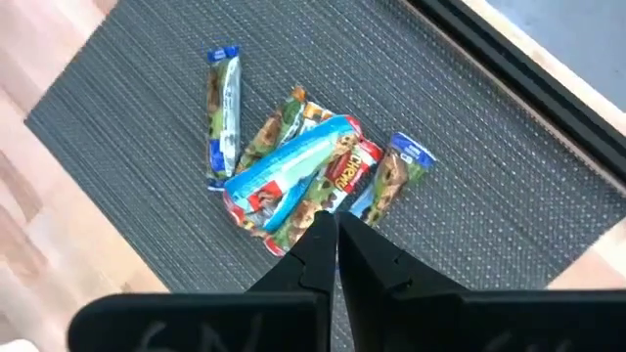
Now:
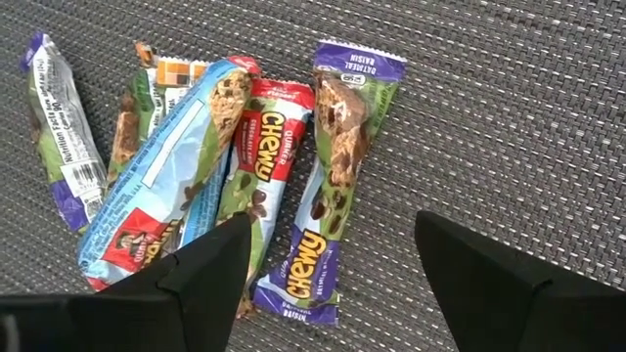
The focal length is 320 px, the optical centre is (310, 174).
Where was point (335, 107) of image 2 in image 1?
[392, 170]
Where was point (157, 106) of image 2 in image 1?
[295, 124]
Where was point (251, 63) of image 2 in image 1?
[358, 126]
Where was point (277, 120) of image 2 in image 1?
[357, 161]
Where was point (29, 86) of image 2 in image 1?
[220, 78]
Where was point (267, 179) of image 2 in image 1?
[341, 190]
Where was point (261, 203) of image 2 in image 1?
[332, 201]
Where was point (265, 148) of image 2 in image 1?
[346, 173]
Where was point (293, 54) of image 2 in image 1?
[378, 125]
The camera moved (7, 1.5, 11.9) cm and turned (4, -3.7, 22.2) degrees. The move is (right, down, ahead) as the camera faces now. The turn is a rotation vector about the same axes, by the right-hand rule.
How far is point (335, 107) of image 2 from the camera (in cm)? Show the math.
In image 1: (392, 170)
Lens distortion: small
Without the rotation = (392, 170) rotated by (-4, 3.7, -22.2) degrees = (410, 157)
Shift in x = 410 - 335 = 75 px
Pixels from centre = 410 - 310 = 100 px
Depth = (focal length * move right - pixels from centre * move ahead) / shift = (320 * 7 - 100 * 11.9) / 75 = (2240 - 1190) / 75 = 1050 / 75 = 14.0 cm
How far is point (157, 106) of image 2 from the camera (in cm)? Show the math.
In image 1: (295, 124)
Lens distortion: small
Without the rotation = (295, 124) rotated by (-4, 3.7, -22.2) degrees = (302, 152)
Shift in x = 302 - 157 = 145 px
Pixels from centre = 302 - 310 = -8 px
Depth = (focal length * move right - pixels from centre * move ahead) / shift = (320 * 7 - (-8) * 11.9) / 145 = (2240 - (-95.2)) / 145 = 2335.2 / 145 = 16.1 cm
